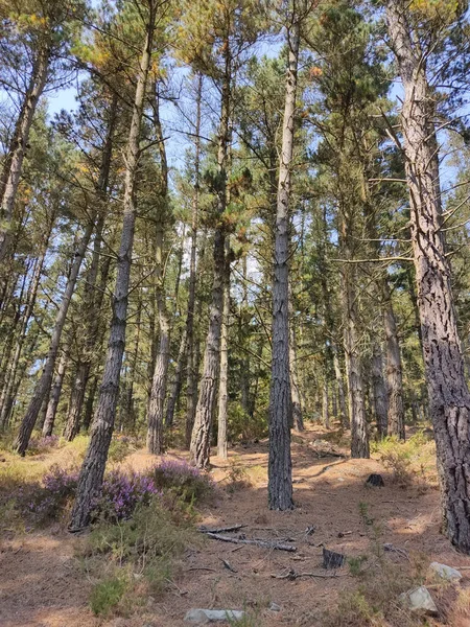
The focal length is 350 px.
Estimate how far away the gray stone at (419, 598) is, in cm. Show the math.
Edges: (400, 600), (434, 601)
Real span: about 25.2 cm
Span in pixels = sqrt((434 - 400)^2 + (601 - 600)^2) = 34 px
Distance = focal length * real span / span in pixels = 350 * 25.2 / 34 = 259.4 cm
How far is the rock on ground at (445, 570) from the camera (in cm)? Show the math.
Edges: (429, 566), (461, 578)
Real span: about 29.7 cm
Span in pixels = sqrt((461 - 429)^2 + (578 - 566)^2) = 34 px
Distance = focal length * real span / span in pixels = 350 * 29.7 / 34 = 305.7 cm
